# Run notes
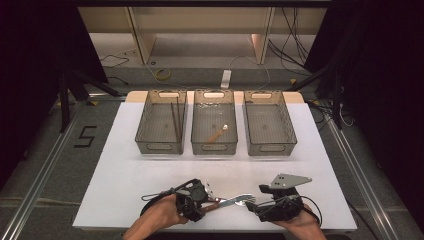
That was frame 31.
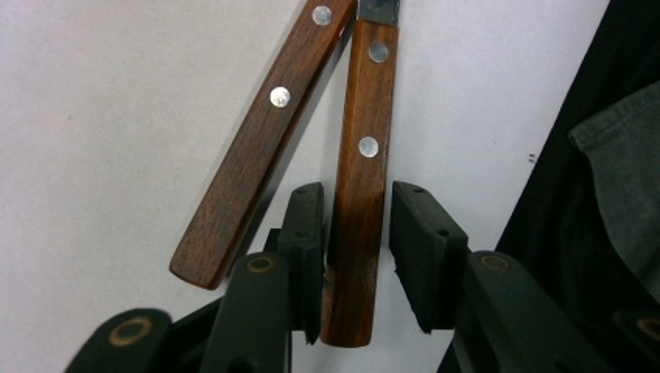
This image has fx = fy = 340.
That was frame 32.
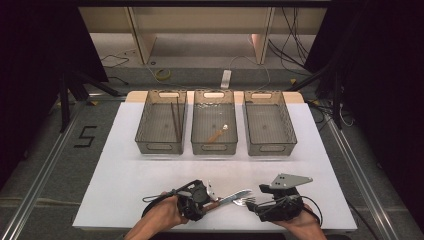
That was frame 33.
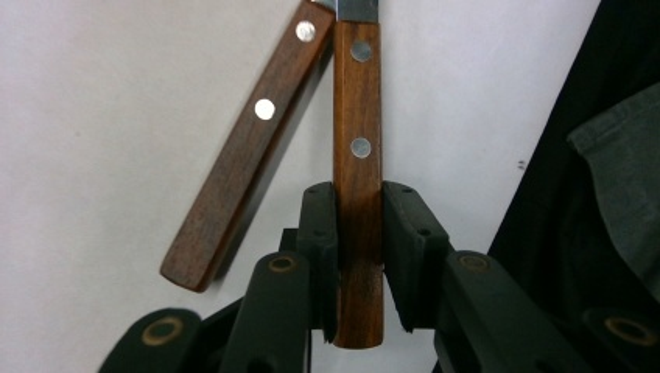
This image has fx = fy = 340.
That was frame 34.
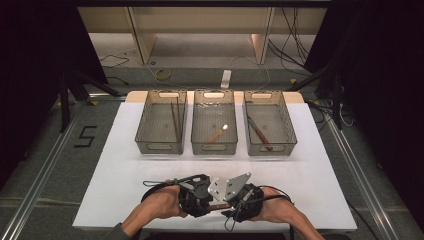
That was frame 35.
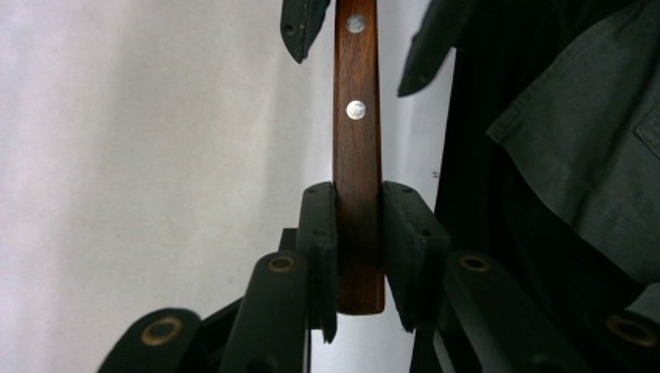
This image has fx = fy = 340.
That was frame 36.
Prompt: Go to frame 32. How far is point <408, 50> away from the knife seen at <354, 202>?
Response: 0.057 meters

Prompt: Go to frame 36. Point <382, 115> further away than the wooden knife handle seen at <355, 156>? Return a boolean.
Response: true

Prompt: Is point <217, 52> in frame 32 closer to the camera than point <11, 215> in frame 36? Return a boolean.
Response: true

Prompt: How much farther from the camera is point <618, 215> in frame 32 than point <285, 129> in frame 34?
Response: 0.062 meters

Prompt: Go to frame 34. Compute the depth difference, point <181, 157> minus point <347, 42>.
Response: 0.020 meters

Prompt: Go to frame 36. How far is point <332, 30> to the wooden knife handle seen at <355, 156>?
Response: 0.096 meters

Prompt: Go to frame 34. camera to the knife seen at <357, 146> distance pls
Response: 0.092 meters

